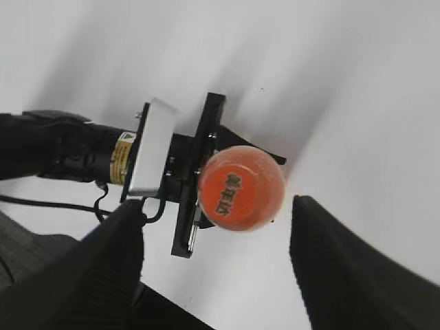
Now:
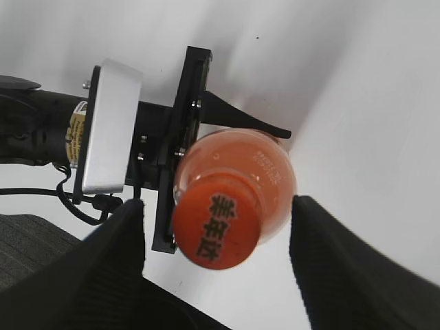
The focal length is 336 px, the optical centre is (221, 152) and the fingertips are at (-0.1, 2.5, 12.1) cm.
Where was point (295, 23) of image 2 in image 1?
[294, 75]
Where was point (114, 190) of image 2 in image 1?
[151, 193]
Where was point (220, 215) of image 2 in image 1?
[231, 186]
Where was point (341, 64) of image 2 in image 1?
[331, 108]
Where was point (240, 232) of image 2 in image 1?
[244, 197]
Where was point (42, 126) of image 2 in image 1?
[93, 150]
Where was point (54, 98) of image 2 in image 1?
[103, 129]
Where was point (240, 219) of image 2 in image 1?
[244, 188]
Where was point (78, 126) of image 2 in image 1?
[121, 149]
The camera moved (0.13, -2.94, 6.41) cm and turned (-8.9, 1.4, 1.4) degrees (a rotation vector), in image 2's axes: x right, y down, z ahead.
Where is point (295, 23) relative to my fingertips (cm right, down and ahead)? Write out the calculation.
Same point in image 1: (294, 75)
Lens distortion: small
Corrected for the turn = (294, 75) rotated by (8.9, -1.4, -1.4) degrees = (286, 16)
Disparity in x = 286 − 295 = -9 px, too small to triangulate
Estimated depth ≈ 32.7 cm
Right of the camera ≈ 7.1 cm
Down from the camera ≈ -12.4 cm
From the fingertips = (right, down, depth) − fingertips = (7.1, -12.4, 32.7) − (-0.1, 2.5, 12.1) = (7.2, -14.9, 20.6) cm
If I closed now, would that point be between the fingertips? no
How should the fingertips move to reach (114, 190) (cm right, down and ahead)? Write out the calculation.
Same point in image 1: (151, 193)
Lens distortion: small
Corrected for the turn = (151, 193) rotated by (8.9, -1.4, -1.4) degrees = (143, 142)
Disparity in y = 142 − 190 = -48 px
Pixels from centre = 142 − 152 = -10 px
Depth = (focal length × move down − pixels from centre × move ahead) ÷ disparity = (336 × (-2.94) − (-10) × 6.41) ÷ (-48) = (-987.84 − (-64.1)) ÷ (-48) = -923.74 ÷ (-48) = 19.2 cm
Right of the camera = (x − centre x) × depth ÷ focal length = (114 − 221) × 19.2 ÷ 336 = -6.1 cm
Down from the camera = (y − centre y) × depth ÷ focal length = (190 − 152) × 19.2 ÷ 336 = 2.2 cm
From the fingertips = (right, down, depth) − fingertips = (-6.1, 2.2, 19.2) − (-0.1, 2.5, 12.1) = (-6.0, -0.3, 7.1) cm
If I closed now, would that point be between the fingertips? no
